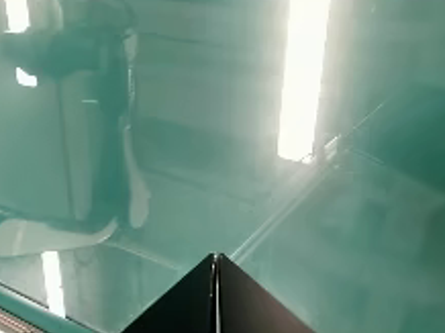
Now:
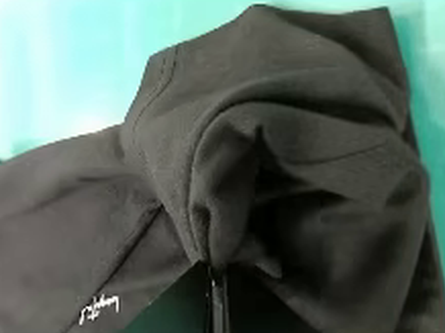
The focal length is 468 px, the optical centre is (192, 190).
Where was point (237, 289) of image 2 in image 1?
on the gripper
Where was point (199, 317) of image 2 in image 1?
on the gripper
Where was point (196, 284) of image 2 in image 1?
on the gripper
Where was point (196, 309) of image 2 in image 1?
on the gripper
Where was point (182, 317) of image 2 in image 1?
on the gripper
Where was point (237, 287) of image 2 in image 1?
on the gripper
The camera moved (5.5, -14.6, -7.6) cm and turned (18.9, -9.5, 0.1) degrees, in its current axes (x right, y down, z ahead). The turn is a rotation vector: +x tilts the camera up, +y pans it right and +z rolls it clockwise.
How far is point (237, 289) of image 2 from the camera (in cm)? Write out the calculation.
Same point in image 1: it moves with the camera, so can't triangulate
Estimated depth ≈ 13.2 cm
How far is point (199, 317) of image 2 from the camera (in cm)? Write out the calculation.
Same point in image 1: it moves with the camera, so can't triangulate
Estimated depth ≈ 11.9 cm
